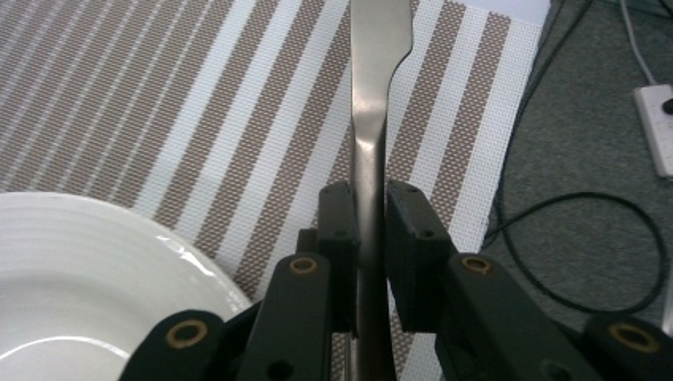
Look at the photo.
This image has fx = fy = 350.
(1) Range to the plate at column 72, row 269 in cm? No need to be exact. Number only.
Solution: 12
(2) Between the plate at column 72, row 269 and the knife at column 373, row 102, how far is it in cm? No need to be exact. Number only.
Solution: 12
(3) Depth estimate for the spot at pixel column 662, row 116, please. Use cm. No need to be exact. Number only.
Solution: 81
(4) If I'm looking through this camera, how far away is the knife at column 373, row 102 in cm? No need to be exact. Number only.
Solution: 10
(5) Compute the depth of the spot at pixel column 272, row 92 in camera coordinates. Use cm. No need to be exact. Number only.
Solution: 17
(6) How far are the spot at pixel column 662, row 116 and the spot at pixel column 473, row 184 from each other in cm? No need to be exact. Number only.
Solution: 99
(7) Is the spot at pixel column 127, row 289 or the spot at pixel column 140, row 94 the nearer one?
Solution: spot at pixel column 127, row 289
